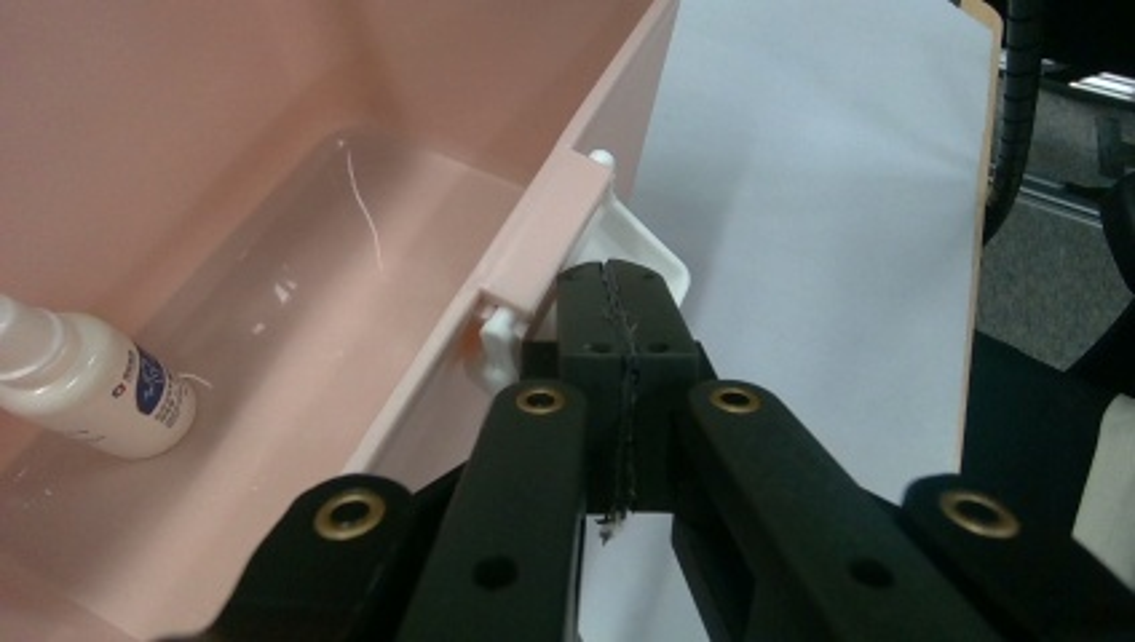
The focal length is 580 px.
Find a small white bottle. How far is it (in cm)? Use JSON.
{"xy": [92, 389], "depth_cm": 15.5}
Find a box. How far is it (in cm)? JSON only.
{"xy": [269, 242], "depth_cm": 23.9}
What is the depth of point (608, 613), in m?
0.181
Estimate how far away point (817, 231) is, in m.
0.262
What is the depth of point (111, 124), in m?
0.184
